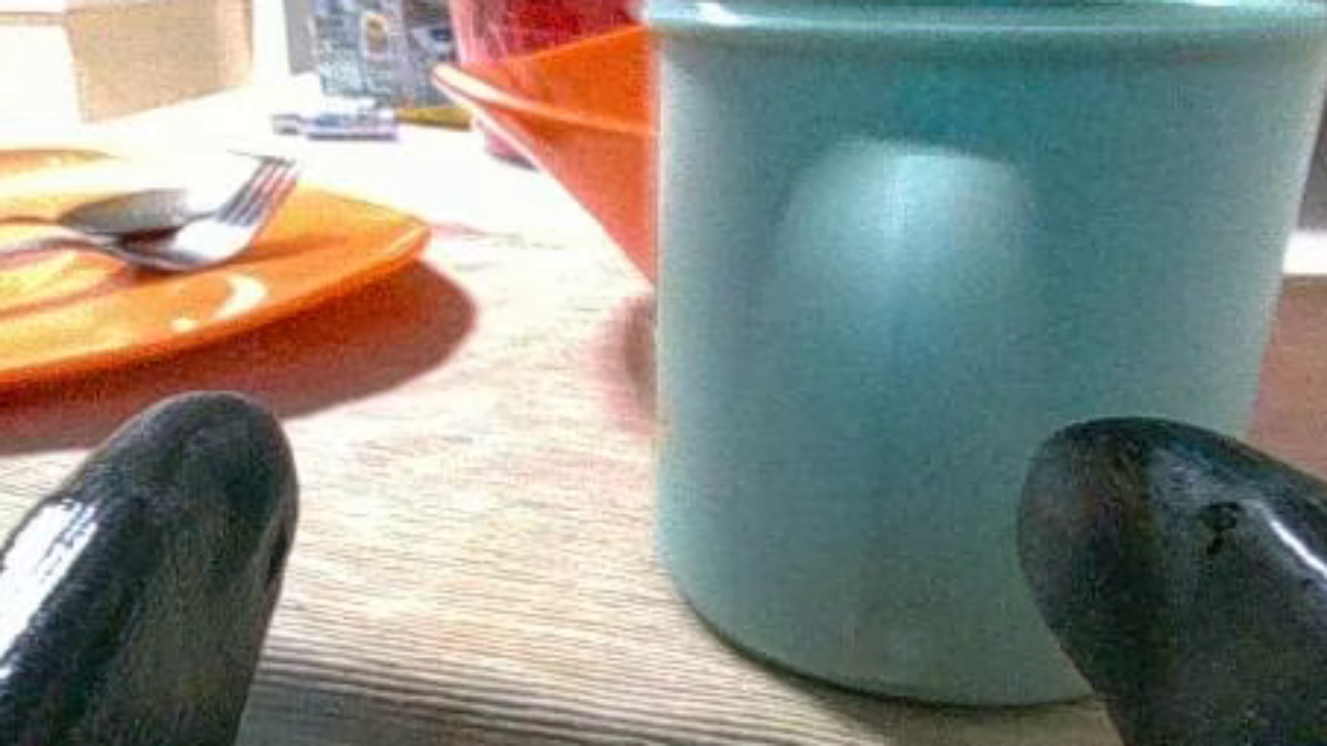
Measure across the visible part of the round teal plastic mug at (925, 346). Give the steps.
Real size ≈ 6.8 cm
Endpoints: (656, 346), (1263, 346)
Size in the image = 1263 - 656 = 607 px
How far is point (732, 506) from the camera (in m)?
0.144
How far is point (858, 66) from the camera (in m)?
0.114
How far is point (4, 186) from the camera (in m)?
0.368
